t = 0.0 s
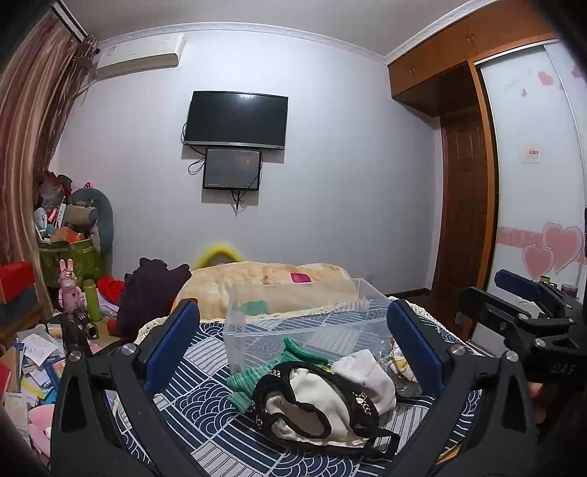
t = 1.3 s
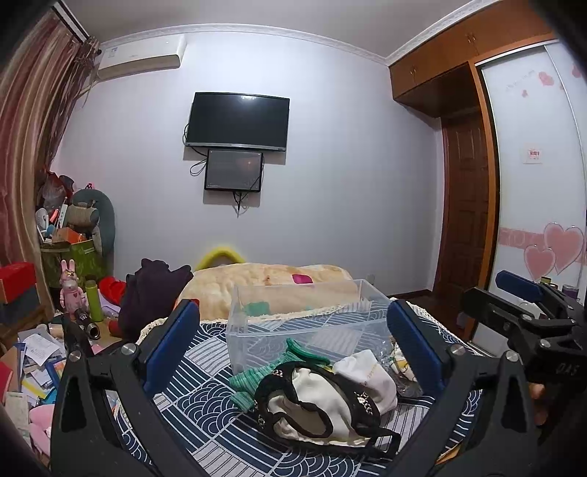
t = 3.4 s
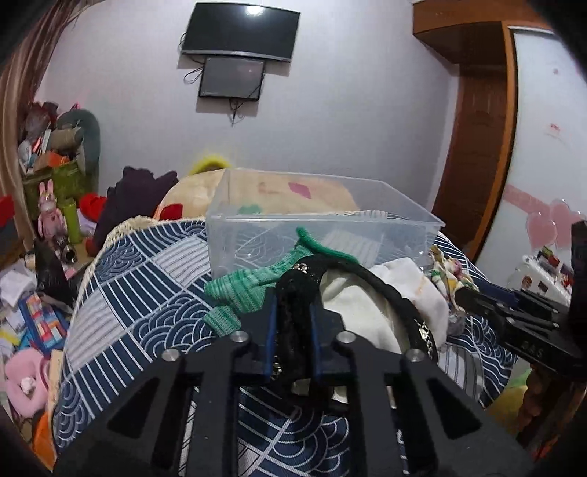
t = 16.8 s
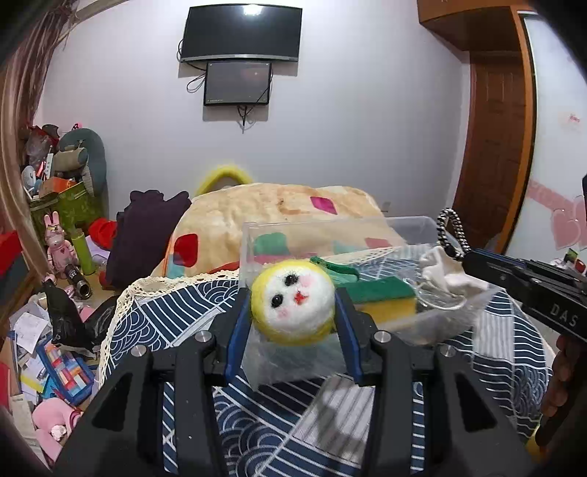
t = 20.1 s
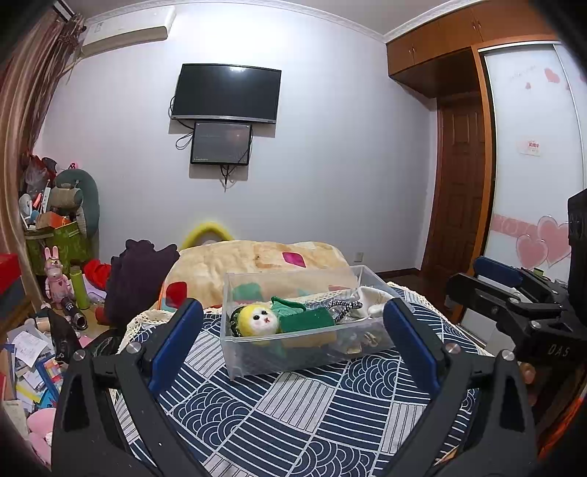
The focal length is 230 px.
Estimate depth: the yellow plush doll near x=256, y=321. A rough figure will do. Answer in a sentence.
In this image, the depth of the yellow plush doll near x=256, y=321 is roughly 23 centimeters.

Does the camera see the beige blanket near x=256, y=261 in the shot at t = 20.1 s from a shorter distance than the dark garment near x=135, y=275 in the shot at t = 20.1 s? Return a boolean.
False

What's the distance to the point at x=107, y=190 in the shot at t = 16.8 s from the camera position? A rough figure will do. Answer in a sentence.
The depth at the point at x=107, y=190 in the shot at t = 16.8 s is 119 centimeters.

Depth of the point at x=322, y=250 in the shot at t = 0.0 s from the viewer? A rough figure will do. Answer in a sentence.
Along the camera's viewing axis, the point at x=322, y=250 in the shot at t = 0.0 s is 182 centimeters out.

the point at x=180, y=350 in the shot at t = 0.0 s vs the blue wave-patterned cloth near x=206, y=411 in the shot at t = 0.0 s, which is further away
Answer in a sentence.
Seen from the camera, of the point at x=180, y=350 in the shot at t = 0.0 s and the blue wave-patterned cloth near x=206, y=411 in the shot at t = 0.0 s the further one is the blue wave-patterned cloth near x=206, y=411 in the shot at t = 0.0 s.

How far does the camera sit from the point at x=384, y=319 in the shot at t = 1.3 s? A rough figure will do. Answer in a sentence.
The depth at the point at x=384, y=319 in the shot at t = 1.3 s is 29 centimeters.

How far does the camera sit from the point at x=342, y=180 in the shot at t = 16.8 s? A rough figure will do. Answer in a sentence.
As far as I can tell, the point at x=342, y=180 in the shot at t = 16.8 s is 163 centimeters from the camera.

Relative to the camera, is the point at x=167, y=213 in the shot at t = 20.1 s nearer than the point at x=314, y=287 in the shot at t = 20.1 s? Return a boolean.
False

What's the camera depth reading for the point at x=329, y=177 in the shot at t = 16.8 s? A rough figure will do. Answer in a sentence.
The estimated depth of the point at x=329, y=177 in the shot at t = 16.8 s from the camera is 159 centimeters.

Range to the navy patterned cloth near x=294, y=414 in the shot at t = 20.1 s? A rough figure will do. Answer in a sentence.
Along the camera's viewing axis, the navy patterned cloth near x=294, y=414 in the shot at t = 20.1 s is 20 centimeters out.

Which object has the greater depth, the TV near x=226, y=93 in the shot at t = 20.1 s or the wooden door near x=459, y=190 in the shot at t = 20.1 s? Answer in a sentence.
Of the TV near x=226, y=93 in the shot at t = 20.1 s and the wooden door near x=459, y=190 in the shot at t = 20.1 s, the one farther from the camera is the wooden door.

